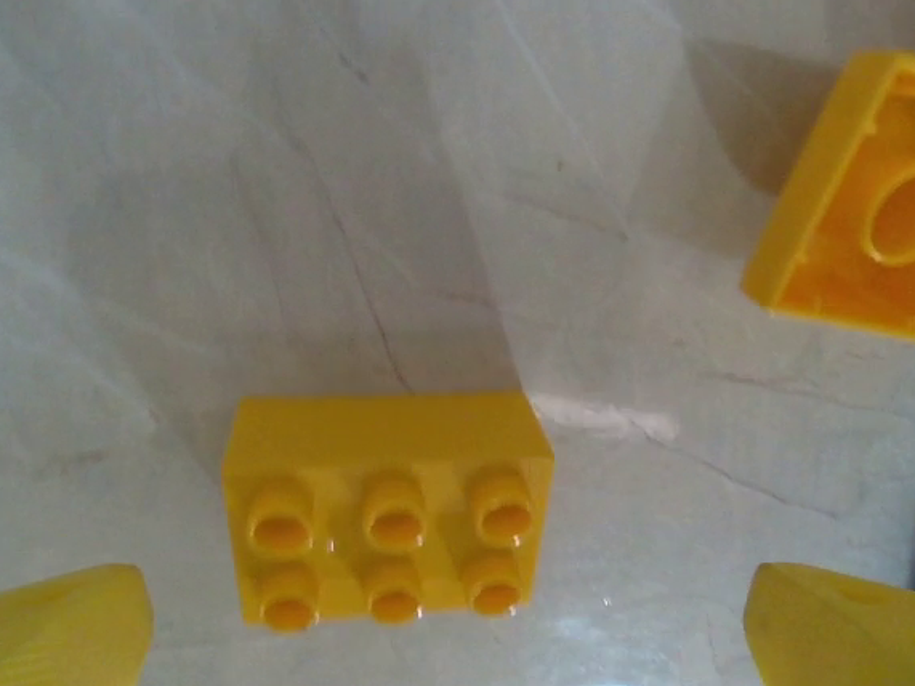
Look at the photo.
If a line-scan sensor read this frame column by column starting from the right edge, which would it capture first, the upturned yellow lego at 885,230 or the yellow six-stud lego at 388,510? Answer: the upturned yellow lego
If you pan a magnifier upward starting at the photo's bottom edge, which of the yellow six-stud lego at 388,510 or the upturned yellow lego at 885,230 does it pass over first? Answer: the yellow six-stud lego
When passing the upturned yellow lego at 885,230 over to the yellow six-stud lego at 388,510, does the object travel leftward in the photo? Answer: yes
